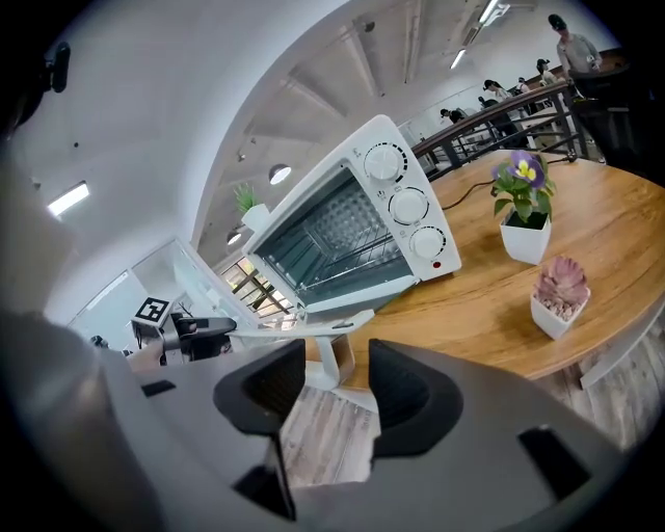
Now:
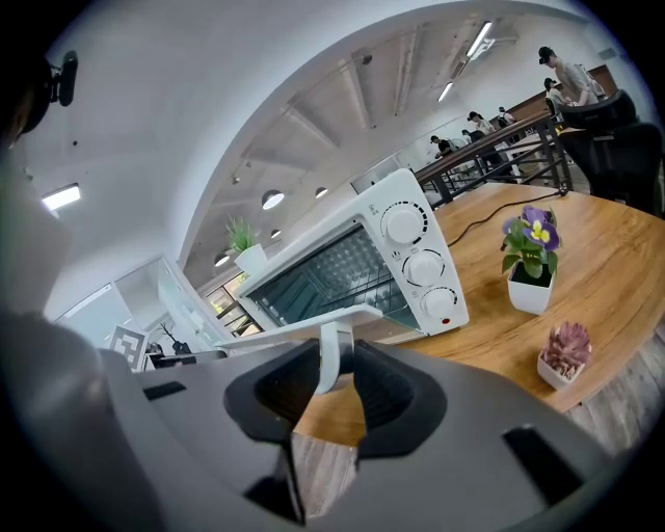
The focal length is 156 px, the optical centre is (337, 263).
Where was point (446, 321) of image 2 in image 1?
[437, 265]
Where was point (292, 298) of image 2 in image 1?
[297, 257]
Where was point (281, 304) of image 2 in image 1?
[286, 261]
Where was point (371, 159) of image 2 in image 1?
hidden
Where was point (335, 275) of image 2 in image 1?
[337, 236]
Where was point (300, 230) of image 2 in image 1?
hidden
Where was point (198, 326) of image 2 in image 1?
[215, 303]
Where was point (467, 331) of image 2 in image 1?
[460, 279]
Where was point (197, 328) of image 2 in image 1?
[214, 305]
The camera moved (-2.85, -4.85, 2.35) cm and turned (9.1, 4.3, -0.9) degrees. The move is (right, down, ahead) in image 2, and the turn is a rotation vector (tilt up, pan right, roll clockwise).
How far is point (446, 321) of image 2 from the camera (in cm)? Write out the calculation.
In image 1: (437, 265)
Lens distortion: too large to triangulate
Estimated depth ≈ 20.7 cm
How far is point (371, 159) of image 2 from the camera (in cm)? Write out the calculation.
In image 1: hidden, so can't triangulate
Estimated depth ≈ 468.6 cm
